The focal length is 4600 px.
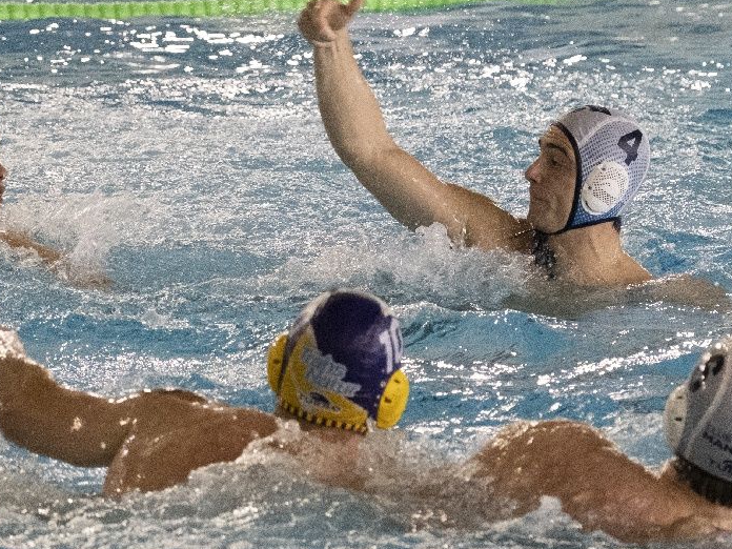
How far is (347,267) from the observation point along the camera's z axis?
33.8ft

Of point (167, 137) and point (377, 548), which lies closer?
point (377, 548)

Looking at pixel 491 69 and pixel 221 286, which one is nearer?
pixel 221 286

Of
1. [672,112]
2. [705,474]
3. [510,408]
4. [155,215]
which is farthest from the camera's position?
[672,112]

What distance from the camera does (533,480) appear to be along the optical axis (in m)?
6.92

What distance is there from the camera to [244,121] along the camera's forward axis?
45.1 ft

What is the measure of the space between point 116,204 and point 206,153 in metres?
1.38

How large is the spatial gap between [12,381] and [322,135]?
20.0ft

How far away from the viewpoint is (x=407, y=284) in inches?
395

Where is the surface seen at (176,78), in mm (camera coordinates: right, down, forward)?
(-614, -634, 14867)

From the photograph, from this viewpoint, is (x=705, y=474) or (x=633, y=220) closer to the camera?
(x=705, y=474)

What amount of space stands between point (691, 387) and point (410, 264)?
328 centimetres

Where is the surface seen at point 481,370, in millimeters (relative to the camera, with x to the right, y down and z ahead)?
(232, 194, 9286)

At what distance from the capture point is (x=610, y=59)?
15.4 metres

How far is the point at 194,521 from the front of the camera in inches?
272

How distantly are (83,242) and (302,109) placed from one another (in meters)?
3.21

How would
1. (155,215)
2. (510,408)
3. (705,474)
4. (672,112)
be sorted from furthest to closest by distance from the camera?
(672,112) > (155,215) > (510,408) > (705,474)

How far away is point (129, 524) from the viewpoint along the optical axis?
693 cm

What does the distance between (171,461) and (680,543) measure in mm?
777

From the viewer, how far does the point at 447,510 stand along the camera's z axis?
696cm

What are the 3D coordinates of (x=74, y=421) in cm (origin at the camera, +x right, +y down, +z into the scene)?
(-45, 23, 715)

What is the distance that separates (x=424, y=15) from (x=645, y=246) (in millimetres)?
5698

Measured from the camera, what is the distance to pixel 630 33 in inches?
638
